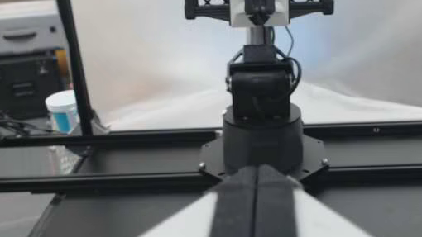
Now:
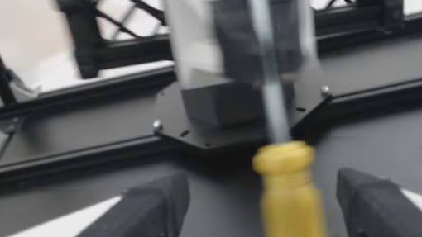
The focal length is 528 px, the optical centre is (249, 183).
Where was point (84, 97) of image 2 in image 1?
[143, 140]
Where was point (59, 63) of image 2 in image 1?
[130, 111]
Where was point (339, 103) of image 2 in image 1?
[333, 172]
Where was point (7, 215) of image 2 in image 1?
[85, 210]
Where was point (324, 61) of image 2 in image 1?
[327, 143]
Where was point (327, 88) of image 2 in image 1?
[326, 160]
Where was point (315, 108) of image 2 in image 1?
[316, 171]
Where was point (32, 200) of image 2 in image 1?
[103, 202]
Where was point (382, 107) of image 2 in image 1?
[364, 180]
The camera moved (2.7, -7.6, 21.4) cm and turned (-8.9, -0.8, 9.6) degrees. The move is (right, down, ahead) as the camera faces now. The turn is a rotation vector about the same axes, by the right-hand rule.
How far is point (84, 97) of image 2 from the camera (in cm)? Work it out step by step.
Match in image 1: (143, 140)
Lens distortion: small
Without the rotation = (143, 140) rotated by (8.9, 0.8, -9.6) degrees = (136, 75)
Disparity in x = 136 - 84 = 52 px
Pixels from centre = 136 - 249 = -113 px
Depth = (focal length · move right - pixels from centre · move ahead) / disparity = (528 · 2.7 - (-113) · 21.4) / 52 = (1425.6 - (-2418.2)) / 52 = 3843.8 / 52 = 73.9 cm
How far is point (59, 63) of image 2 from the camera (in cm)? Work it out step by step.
Match in image 1: (130, 111)
Lens distortion: small
Without the rotation = (130, 111) rotated by (8.9, 0.8, -9.6) degrees = (117, 47)
Disparity in x = 117 - 59 = 58 px
Pixels from centre = 117 - 249 = -132 px
Depth = (focal length · move right - pixels from centre · move ahead) / disparity = (528 · 2.7 - (-132) · 21.4) / 58 = (1425.6 - (-2824.8)) / 58 = 4250.4 / 58 = 73.3 cm
